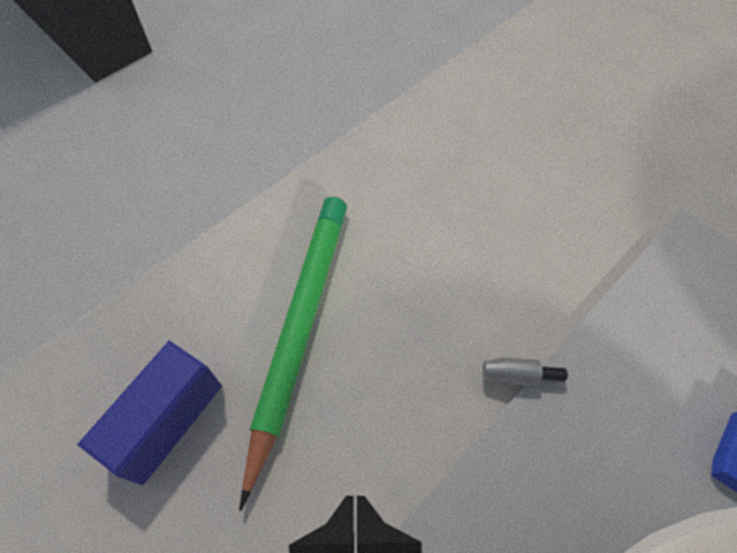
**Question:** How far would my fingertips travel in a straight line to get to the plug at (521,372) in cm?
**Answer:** ~8.6 cm

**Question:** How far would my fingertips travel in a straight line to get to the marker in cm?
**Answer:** ~7.6 cm

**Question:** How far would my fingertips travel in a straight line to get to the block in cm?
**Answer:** ~7.8 cm

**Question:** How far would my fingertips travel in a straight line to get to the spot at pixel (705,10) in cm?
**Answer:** ~35.5 cm

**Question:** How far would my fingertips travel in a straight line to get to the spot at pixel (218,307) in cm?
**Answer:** ~11.2 cm

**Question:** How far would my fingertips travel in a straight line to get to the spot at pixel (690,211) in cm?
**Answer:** ~21.3 cm

